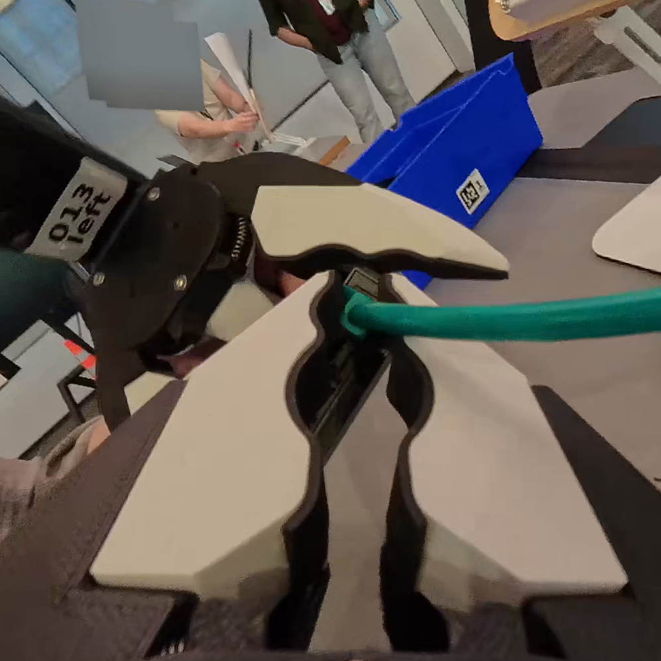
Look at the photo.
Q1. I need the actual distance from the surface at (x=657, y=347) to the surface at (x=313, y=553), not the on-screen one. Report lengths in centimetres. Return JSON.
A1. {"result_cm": 27.8}

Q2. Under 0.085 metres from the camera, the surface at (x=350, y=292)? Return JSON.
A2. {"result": false}

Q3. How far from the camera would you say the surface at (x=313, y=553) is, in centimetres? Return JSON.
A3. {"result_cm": 7.6}

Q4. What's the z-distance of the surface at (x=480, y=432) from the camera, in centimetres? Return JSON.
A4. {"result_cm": 8.4}

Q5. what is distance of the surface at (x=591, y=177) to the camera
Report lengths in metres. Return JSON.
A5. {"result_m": 0.474}

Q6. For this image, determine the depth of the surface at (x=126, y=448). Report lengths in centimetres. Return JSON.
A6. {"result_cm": 8.3}

